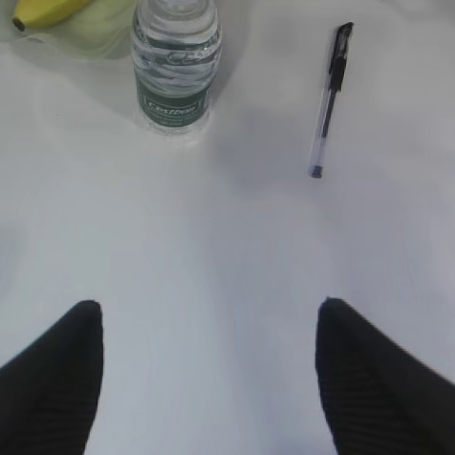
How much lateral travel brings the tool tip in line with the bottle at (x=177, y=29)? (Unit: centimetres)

1.8 cm to the left or so.

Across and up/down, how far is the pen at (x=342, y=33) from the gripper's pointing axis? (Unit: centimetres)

It's 12.2 cm to the right and 6.8 cm up in the gripper's frame.

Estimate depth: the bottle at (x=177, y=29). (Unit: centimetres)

The depth is 27.0 cm.

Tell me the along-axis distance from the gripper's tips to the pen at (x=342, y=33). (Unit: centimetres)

Roughly 35.6 cm ahead of the tips.

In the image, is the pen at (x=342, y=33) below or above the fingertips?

In the image, the pen at (x=342, y=33) is above the fingertips.

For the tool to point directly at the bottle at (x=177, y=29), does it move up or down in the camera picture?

Up.

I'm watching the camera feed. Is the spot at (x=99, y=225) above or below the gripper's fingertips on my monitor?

The spot at (x=99, y=225) appears above the gripper's fingertips in the camera image.

